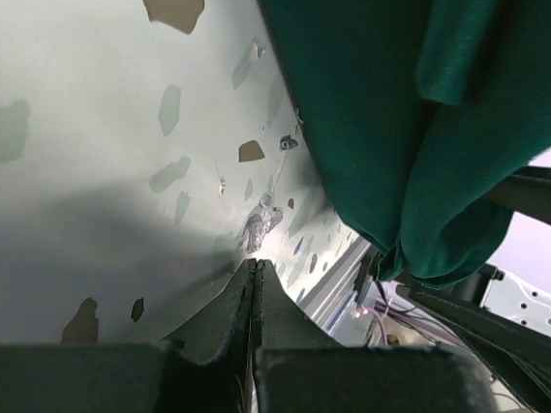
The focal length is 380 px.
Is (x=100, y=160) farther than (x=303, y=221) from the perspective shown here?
No

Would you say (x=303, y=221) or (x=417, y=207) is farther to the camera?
(x=303, y=221)

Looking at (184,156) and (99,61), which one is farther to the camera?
(184,156)

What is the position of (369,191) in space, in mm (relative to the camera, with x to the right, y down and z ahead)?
(40, -7, 160)

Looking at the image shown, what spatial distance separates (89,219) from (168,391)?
5.3 centimetres

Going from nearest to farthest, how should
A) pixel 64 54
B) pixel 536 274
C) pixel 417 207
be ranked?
pixel 64 54 < pixel 417 207 < pixel 536 274

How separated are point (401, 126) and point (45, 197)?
0.298 ft

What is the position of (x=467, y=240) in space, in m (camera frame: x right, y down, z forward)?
(0.092, 0.016, 0.179)

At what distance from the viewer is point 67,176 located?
0.070 m

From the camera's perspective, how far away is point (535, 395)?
14.4 cm

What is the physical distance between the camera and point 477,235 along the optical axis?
0.580 feet

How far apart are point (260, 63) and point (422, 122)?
0.163 feet

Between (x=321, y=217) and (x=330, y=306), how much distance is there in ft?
0.558

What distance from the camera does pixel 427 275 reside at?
0.629 ft

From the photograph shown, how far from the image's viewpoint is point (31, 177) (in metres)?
0.064

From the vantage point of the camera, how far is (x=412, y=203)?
0.416 ft

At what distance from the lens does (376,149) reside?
12.8cm

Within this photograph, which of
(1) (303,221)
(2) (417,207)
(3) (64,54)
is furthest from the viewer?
(1) (303,221)

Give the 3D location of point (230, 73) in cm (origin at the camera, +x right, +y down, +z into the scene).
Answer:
(-1.2, -3.6, 10.1)

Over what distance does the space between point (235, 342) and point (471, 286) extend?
17.45 inches

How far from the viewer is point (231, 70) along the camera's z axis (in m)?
0.101

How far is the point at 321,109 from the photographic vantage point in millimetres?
127

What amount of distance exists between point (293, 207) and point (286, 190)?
0.063 feet
